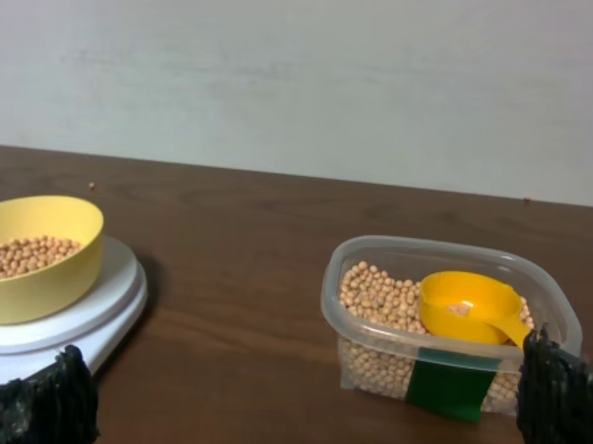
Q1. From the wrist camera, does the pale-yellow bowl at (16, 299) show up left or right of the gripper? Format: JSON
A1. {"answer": "left"}

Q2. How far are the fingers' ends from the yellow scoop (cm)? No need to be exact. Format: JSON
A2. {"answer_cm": 23}

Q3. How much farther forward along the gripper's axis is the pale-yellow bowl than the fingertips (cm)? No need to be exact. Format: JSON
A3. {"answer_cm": 16}

